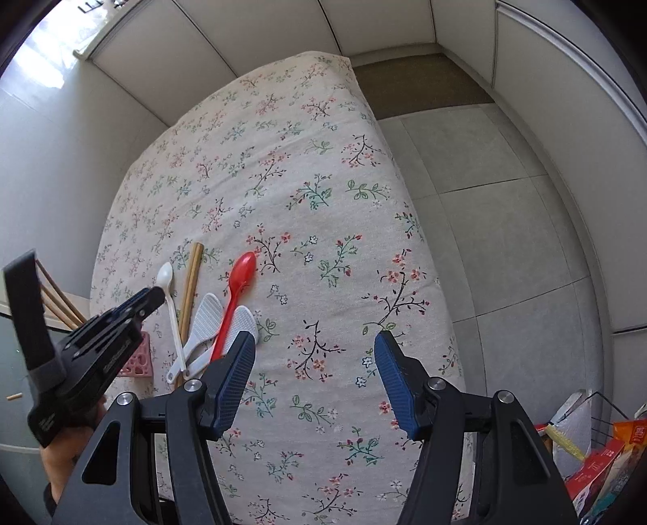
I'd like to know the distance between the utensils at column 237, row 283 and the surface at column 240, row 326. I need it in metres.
approx. 0.044 m
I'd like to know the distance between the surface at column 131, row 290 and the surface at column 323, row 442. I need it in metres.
approx. 0.373 m
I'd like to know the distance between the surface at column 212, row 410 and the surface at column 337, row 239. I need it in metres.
approx. 0.188 m
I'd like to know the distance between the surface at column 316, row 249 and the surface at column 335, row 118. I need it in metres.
approx. 0.181 m
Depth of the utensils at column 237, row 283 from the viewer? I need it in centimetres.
approx. 24.8 cm
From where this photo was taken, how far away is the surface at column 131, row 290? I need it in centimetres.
approx. 33.5 cm
